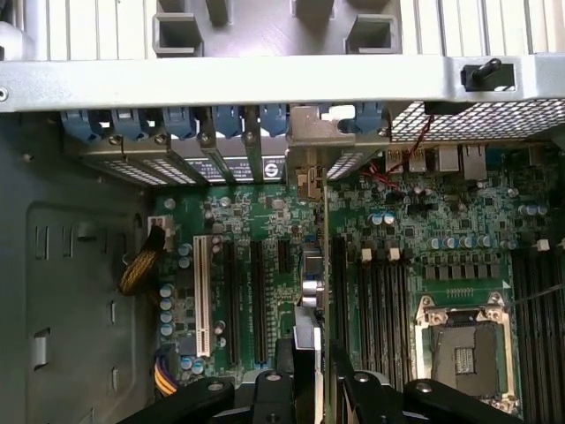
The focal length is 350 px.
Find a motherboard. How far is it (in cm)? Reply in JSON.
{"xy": [426, 245], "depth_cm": 27.0}
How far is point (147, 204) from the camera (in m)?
0.263
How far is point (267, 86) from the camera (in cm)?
11.9
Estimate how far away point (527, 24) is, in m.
0.311
